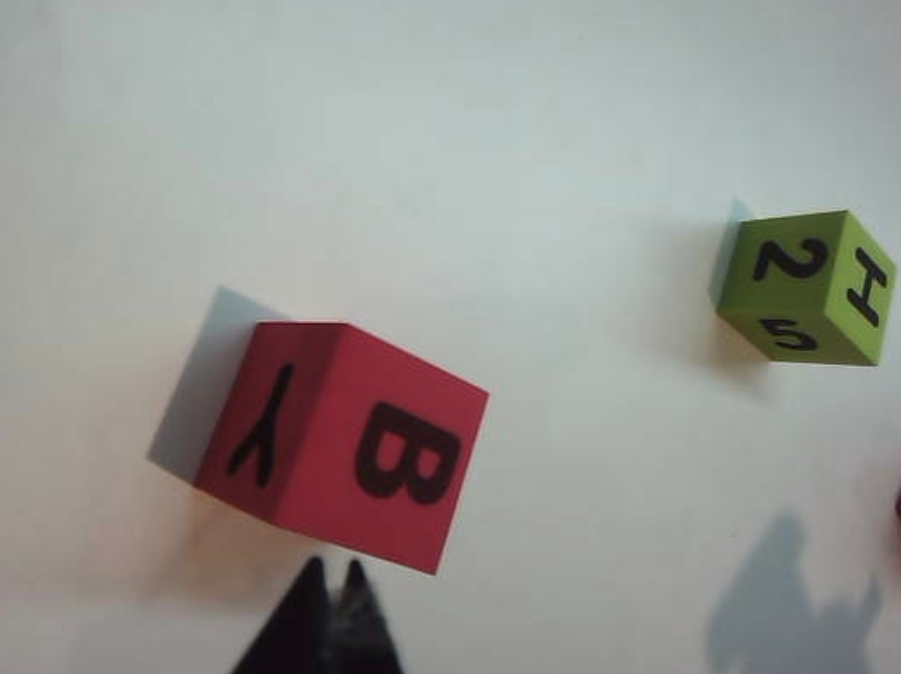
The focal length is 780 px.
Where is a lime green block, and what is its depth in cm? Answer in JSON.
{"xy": [811, 279], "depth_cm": 33.4}
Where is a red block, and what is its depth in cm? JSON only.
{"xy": [343, 443], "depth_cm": 18.8}
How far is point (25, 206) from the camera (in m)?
0.196
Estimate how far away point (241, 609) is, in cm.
22.4
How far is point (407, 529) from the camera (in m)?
0.198
